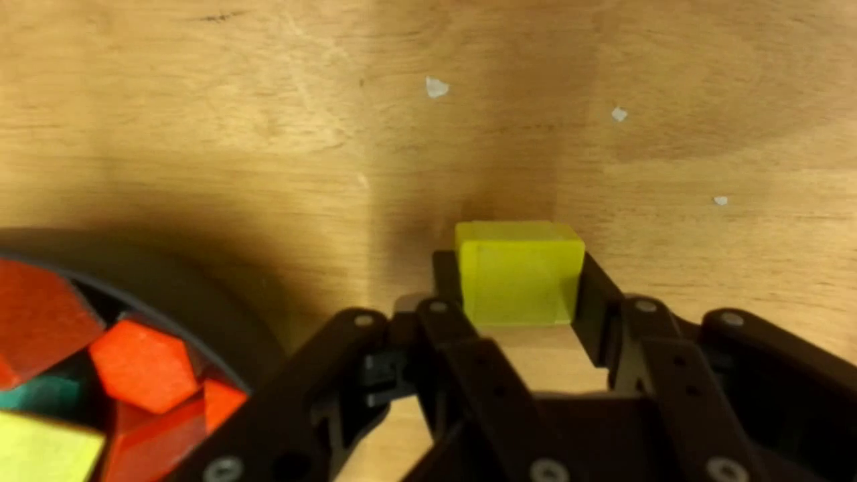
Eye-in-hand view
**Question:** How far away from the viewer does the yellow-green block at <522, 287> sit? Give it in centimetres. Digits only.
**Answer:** 15.1

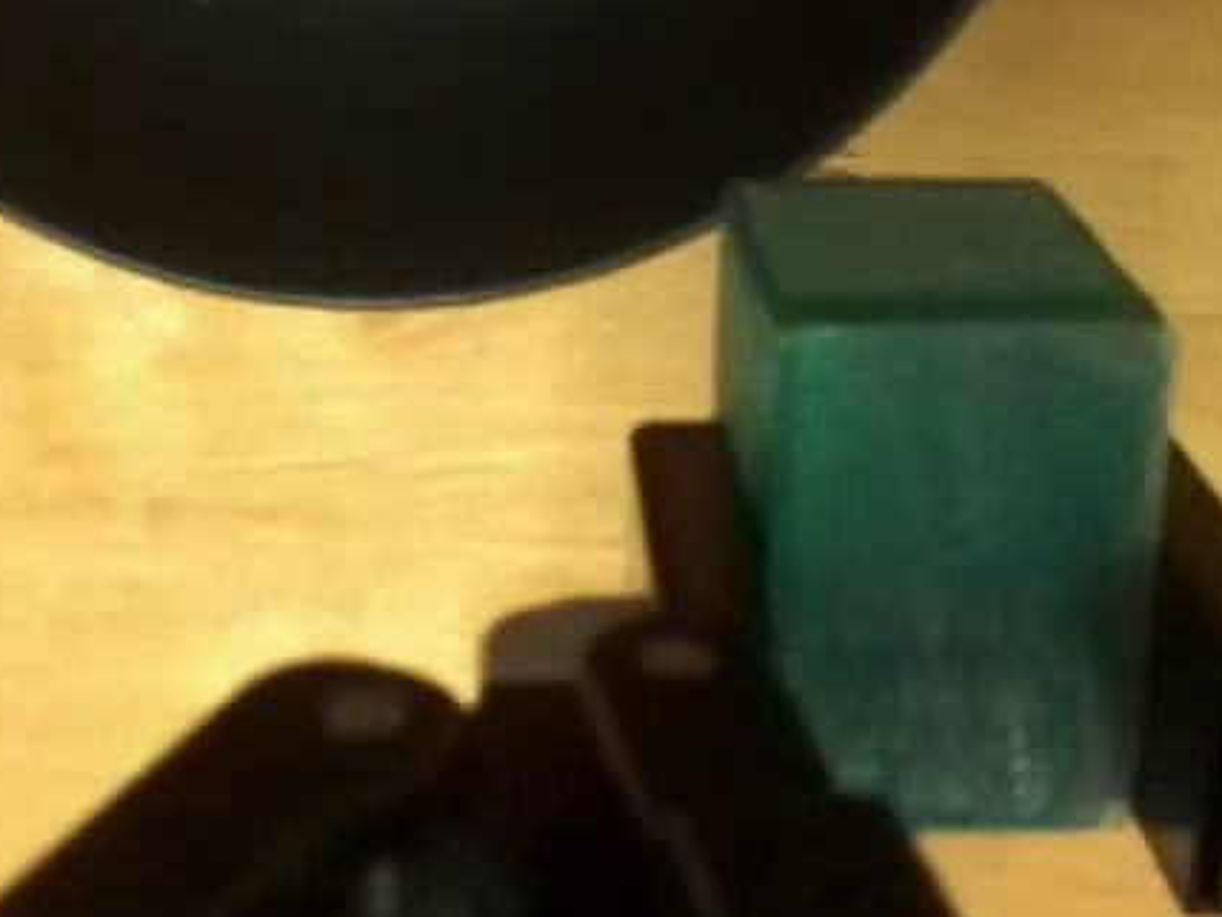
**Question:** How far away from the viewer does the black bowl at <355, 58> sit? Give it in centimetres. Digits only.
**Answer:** 28.3

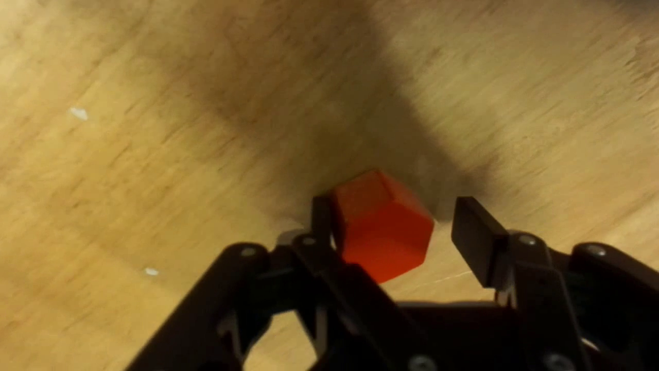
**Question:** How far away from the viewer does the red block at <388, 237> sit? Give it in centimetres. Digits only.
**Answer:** 13.8

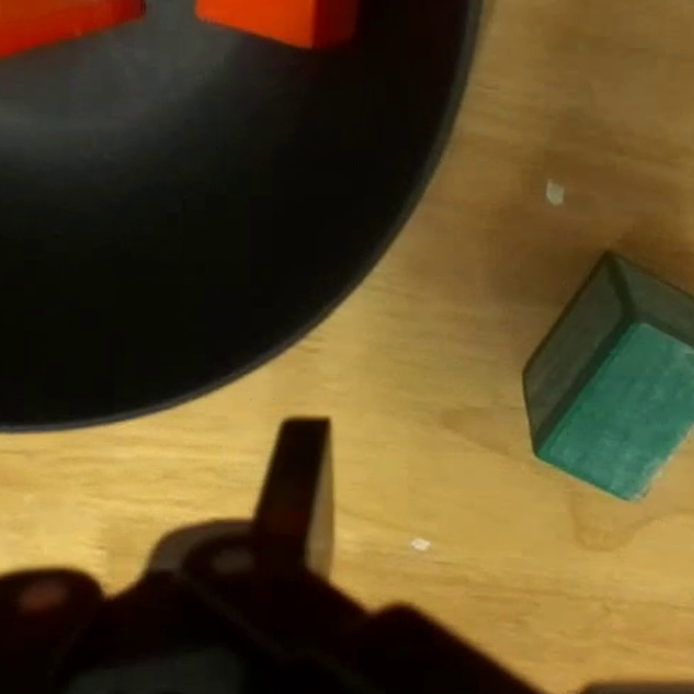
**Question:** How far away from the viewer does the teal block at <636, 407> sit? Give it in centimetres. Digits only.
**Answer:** 22.2

